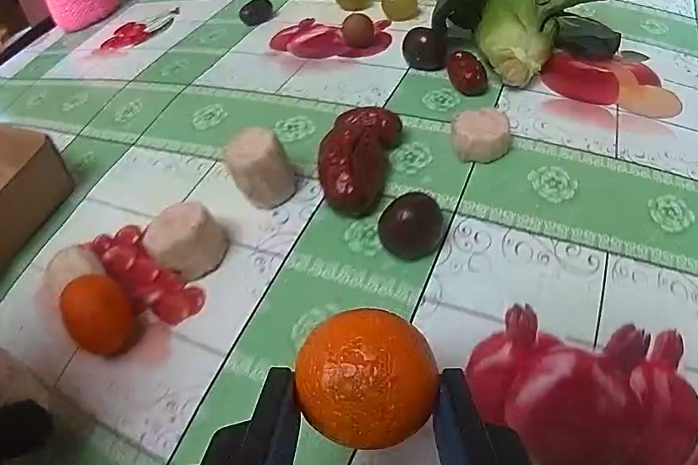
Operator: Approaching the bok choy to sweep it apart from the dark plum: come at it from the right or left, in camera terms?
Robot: Left
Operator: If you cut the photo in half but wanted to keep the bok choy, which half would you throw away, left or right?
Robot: Left
